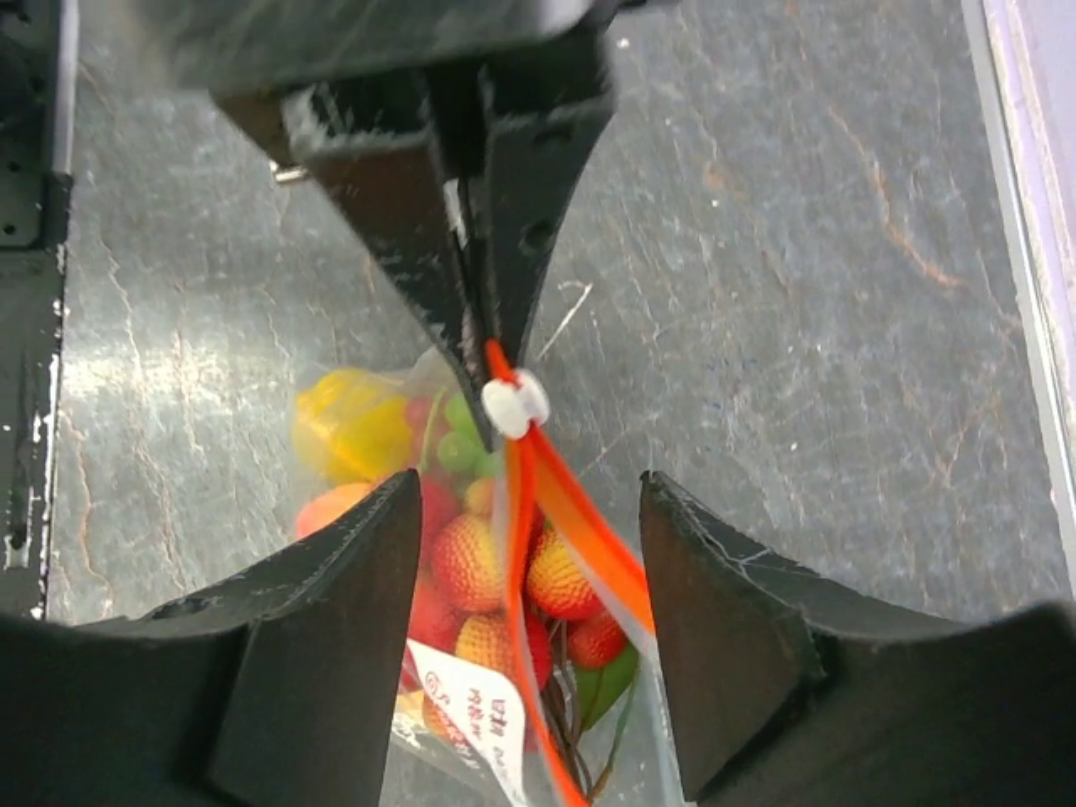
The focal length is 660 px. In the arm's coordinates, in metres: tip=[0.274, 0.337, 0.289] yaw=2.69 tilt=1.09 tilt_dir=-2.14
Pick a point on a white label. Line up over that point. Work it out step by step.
White label: pixel (476, 696)
Going straight down, the gripper lands at: (505, 488)
Error right in the picture: about 0.001 m
Error up in the picture: about -0.066 m
Picture right, in the arm's axes = (cos(yaw), sin(yaw)) = (cos(2.69), sin(2.69)) = (-0.900, 0.436)
Picture up, in the arm's axes = (-sin(yaw), cos(yaw)) = (-0.436, -0.900)
Move = error right * picture right + error up * picture up = 0.001 * (-0.900, 0.436) + (-0.066) * (-0.436, -0.900) = (0.028, 0.060) m
New position = tip + move = (0.274, 0.337) + (0.028, 0.060) = (0.302, 0.397) m
Distance to move = sqrt(0.028^2 + 0.060^2) = 0.066 m
Already lined up (within 0.02 m)? 0.066 >= 0.02, so no
